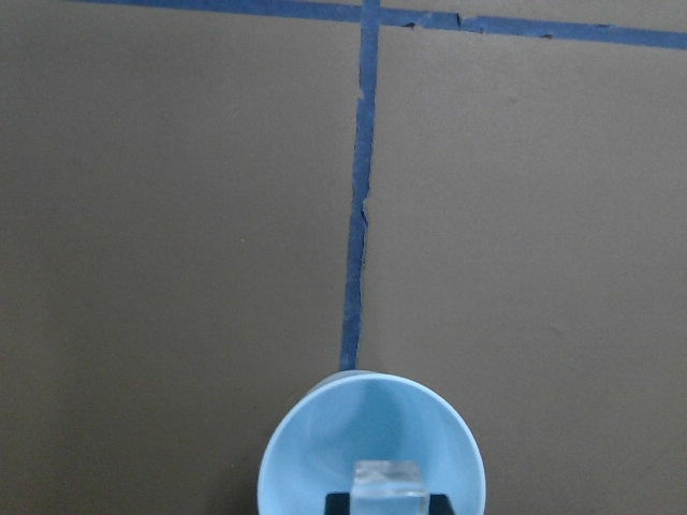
Q1. The cube near column 392, row 479 is how far from the camera (cm)?
A1. 15.5 cm

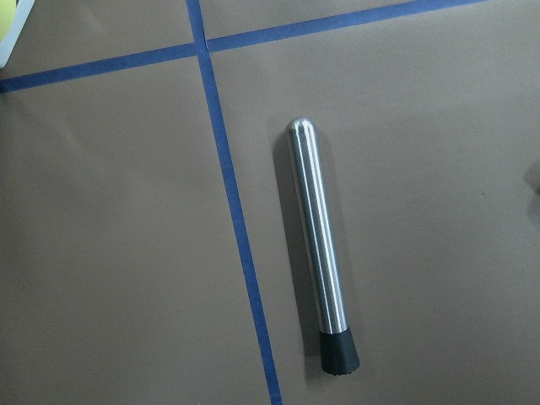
Q2. Pixel column 302, row 167 is how far from the camera (cm)?
A2. 30.5 cm

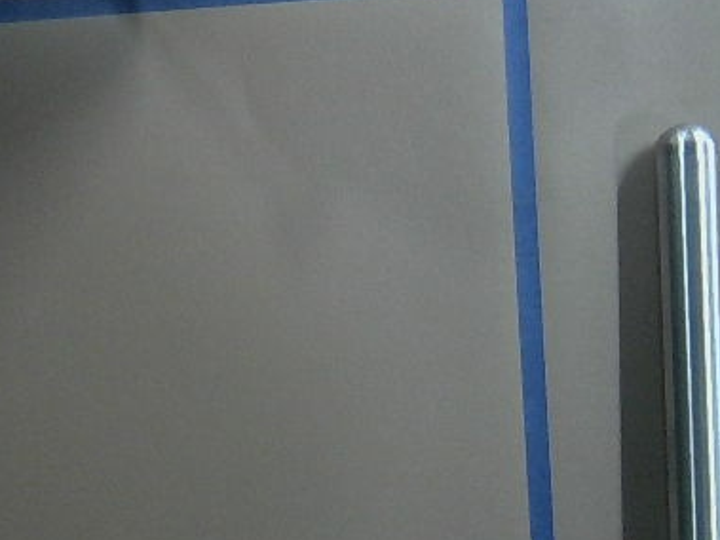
Q3. The steel muddler near column 694, row 394 is how far from the camera (cm)?
A3. 35.2 cm

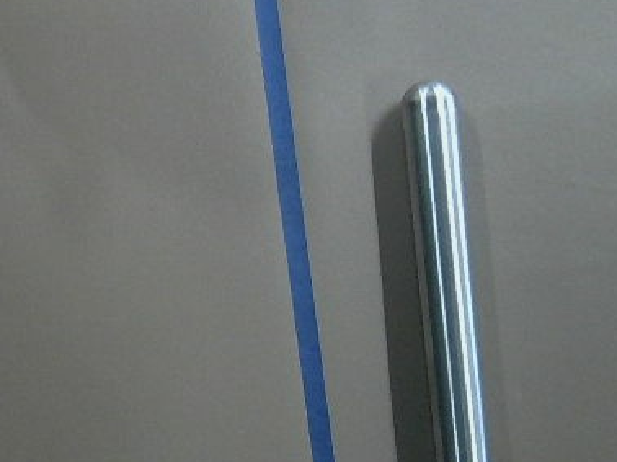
Q4. The rod near column 452, row 332 is how far from the camera (cm)?
A4. 32.9 cm

